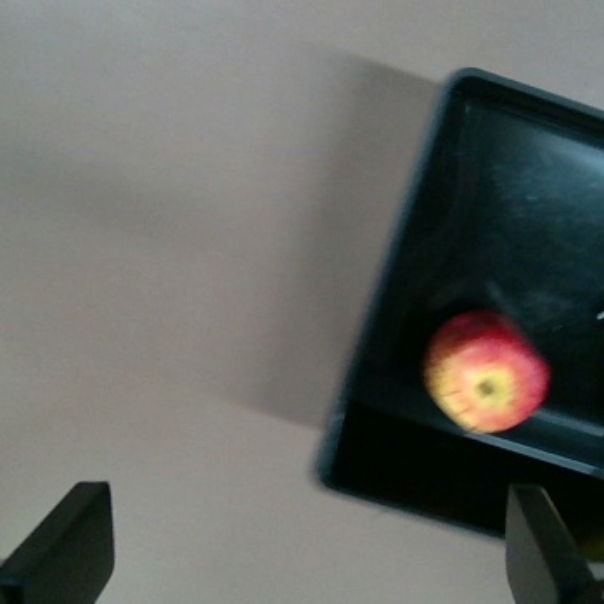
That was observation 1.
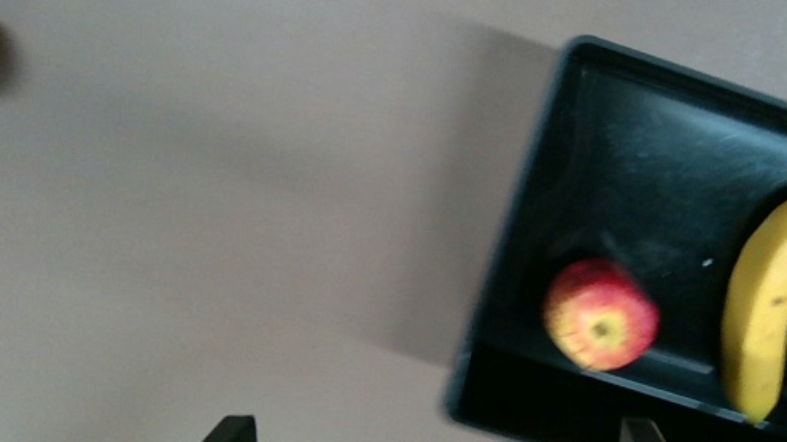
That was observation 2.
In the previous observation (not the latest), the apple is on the right.
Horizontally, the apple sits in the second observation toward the right.
